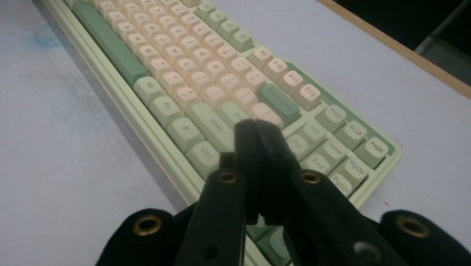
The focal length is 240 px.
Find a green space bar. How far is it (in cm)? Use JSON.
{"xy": [131, 69], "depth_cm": 18.4}
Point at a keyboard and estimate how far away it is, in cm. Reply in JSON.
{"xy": [191, 79], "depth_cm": 19.0}
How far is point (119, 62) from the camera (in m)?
0.187
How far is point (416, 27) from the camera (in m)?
1.343
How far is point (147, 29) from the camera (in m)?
0.215
